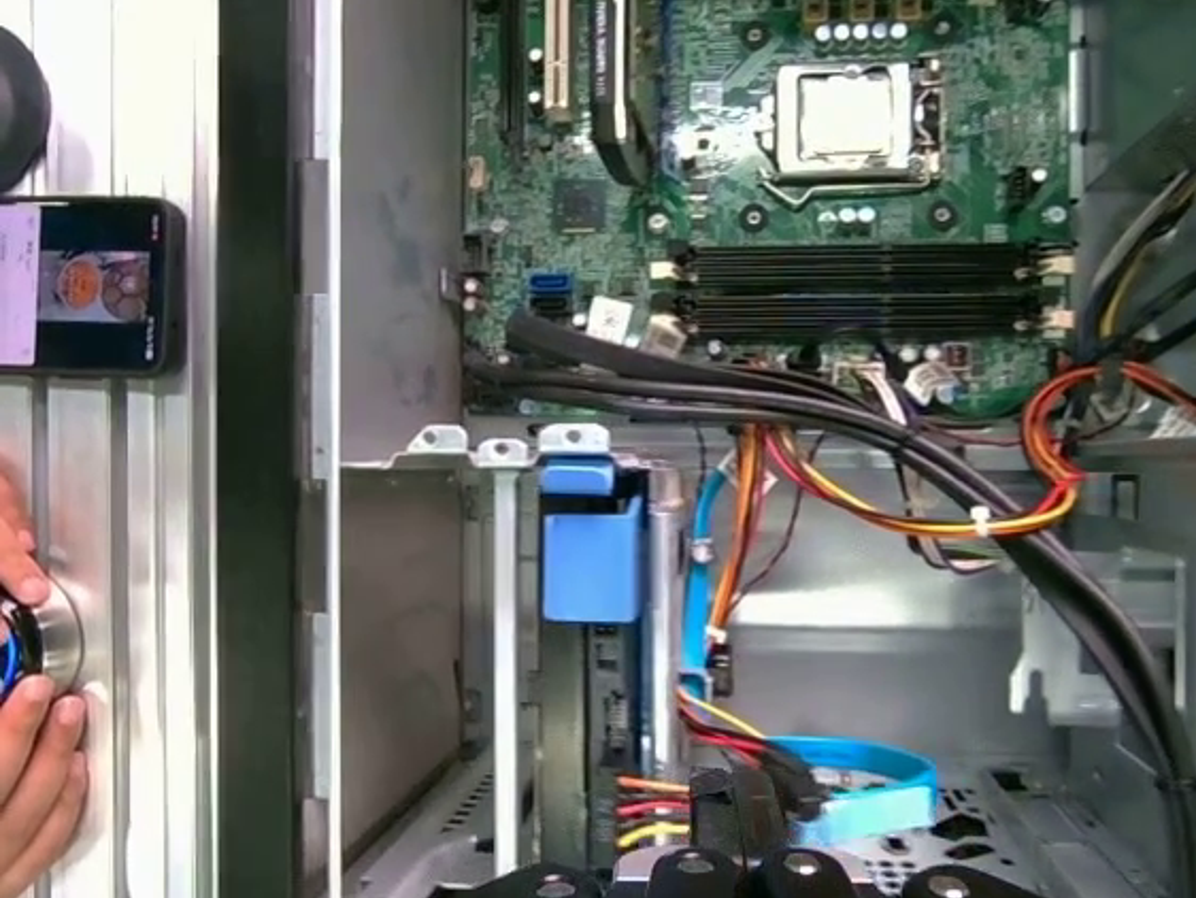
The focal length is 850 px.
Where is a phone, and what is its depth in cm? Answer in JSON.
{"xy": [92, 267], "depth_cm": 37.1}
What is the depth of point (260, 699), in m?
0.194
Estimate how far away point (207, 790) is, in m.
0.383
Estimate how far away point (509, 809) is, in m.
0.210
